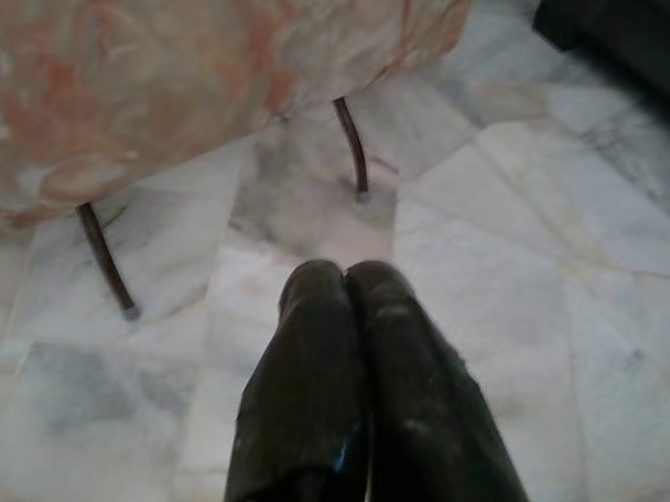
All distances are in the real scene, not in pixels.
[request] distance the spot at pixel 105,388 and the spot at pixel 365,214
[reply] 20.8 inches
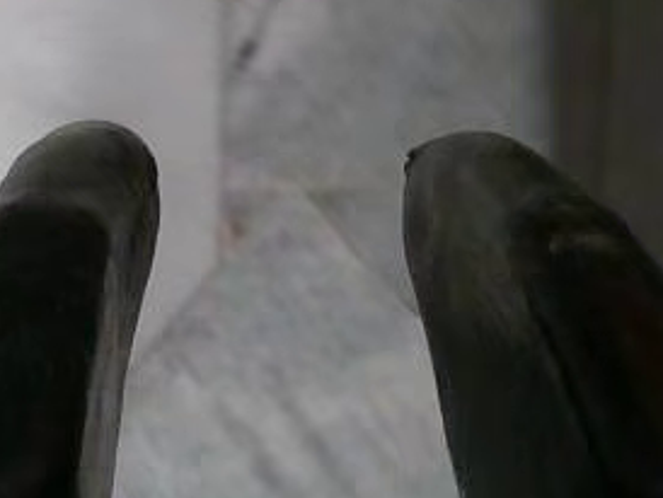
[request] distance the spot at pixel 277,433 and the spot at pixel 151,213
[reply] 22.9 inches
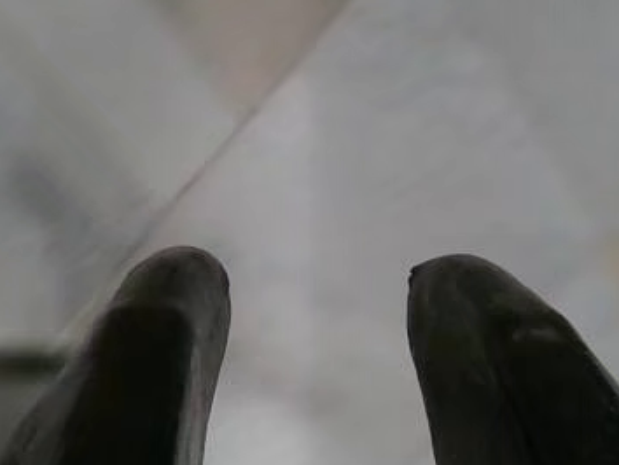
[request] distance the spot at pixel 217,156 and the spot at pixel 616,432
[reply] 22.7 inches
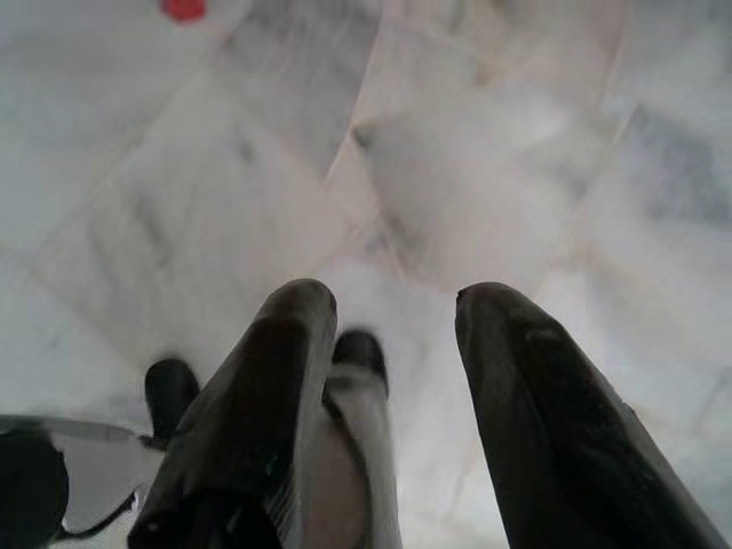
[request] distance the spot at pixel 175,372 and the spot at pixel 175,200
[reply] 9.2 inches
